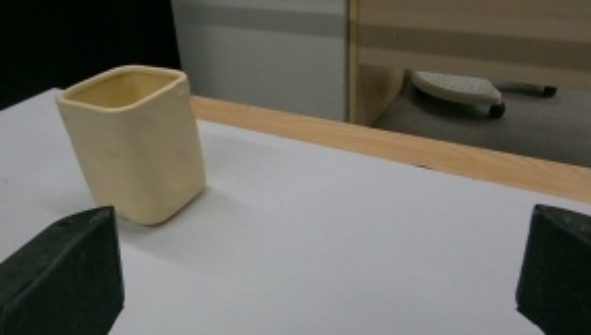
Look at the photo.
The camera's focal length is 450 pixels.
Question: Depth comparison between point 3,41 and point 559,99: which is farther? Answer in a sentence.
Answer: In terms of distance to the camera, between point 3,41 and point 559,99 the larger belongs to point 559,99.

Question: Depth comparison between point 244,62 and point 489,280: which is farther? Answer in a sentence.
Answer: In terms of distance to the camera, between point 244,62 and point 489,280 the larger belongs to point 244,62.

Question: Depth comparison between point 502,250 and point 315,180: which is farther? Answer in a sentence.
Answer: In terms of distance to the camera, between point 502,250 and point 315,180 the larger belongs to point 315,180.

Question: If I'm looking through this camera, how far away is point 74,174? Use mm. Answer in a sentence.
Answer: Point 74,174 has a depth from the camera of 442 mm.

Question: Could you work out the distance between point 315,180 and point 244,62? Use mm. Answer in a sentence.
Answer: The 3D distance between point 315,180 and point 244,62 comes to 1347 mm.

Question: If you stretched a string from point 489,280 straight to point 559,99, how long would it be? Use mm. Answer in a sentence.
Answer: distance from point 489,280 to point 559,99 is roughly 1908 mm

